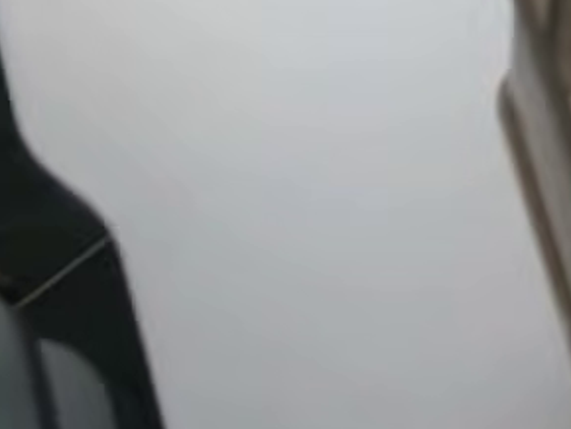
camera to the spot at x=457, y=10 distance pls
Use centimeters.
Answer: Approximately 43.6 cm.
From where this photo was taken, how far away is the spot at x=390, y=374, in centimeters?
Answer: The camera is 40.2 cm from the spot at x=390, y=374.
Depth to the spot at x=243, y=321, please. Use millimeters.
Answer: Around 414 mm.
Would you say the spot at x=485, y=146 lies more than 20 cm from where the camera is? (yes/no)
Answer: Yes.
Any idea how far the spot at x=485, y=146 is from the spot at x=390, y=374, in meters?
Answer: 0.088 m or so.
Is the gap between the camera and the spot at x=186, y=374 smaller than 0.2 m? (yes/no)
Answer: No.
